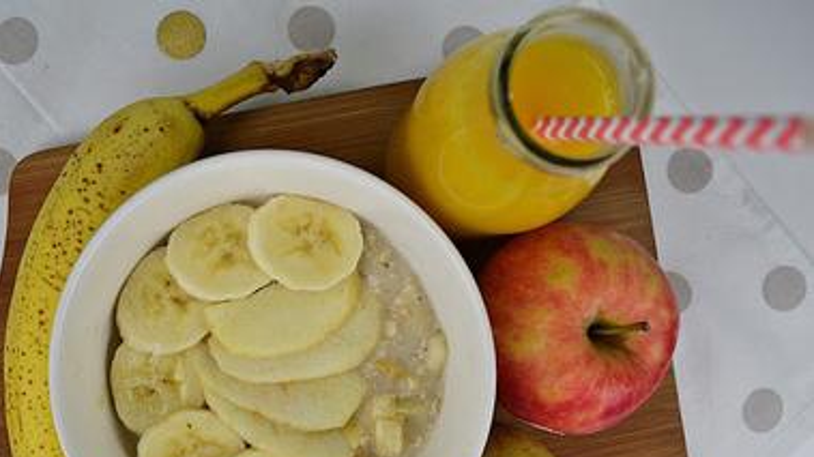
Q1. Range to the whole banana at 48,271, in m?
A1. Roughly 0.577 m.

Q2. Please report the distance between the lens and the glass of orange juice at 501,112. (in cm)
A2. Roughly 50.6 cm.

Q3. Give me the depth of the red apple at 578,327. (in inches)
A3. Roughly 22.1 in.

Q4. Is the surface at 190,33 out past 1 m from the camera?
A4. No.

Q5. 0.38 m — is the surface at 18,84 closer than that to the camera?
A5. No.

